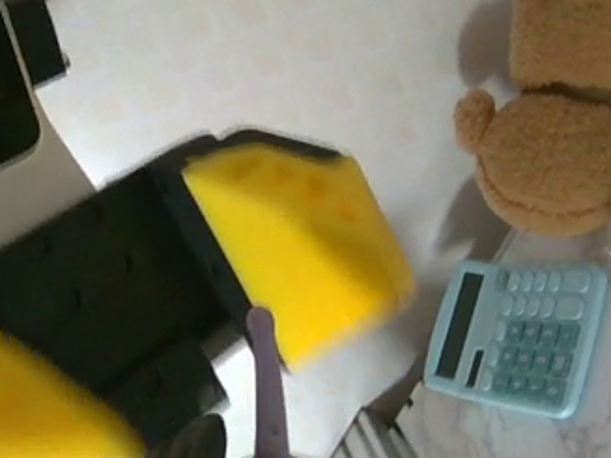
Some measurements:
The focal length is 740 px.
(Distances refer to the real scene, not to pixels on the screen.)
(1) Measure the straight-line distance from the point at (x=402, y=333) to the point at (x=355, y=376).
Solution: Looks like 2.7 inches.
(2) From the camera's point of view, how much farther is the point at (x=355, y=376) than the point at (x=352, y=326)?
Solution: 25.5 inches more distance.
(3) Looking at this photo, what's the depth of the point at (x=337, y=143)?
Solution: It's roughly 28.1 inches from the lens.
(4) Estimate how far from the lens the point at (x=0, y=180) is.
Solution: Estimated at 6.6 inches.
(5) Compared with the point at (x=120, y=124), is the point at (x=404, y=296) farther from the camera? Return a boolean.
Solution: False
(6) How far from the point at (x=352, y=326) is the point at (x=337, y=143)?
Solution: Approximately 22.4 inches.
